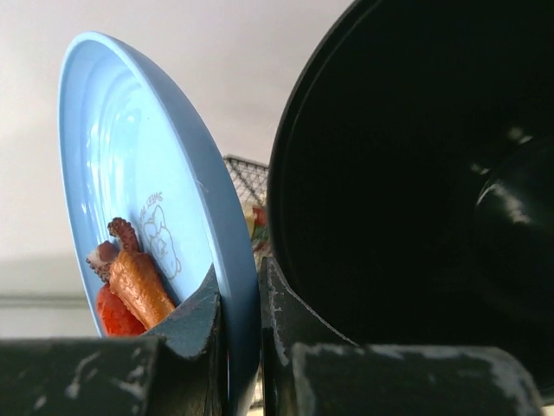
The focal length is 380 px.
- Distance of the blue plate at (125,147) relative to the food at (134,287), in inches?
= 2.9
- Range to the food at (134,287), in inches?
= 7.5
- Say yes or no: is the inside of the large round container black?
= Yes, the inside of the large round container is black.
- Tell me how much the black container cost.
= The photo can't show what the black container cost.
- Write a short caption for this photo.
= A gripper holds a tilted light blue plate with food on it beside a large black container.
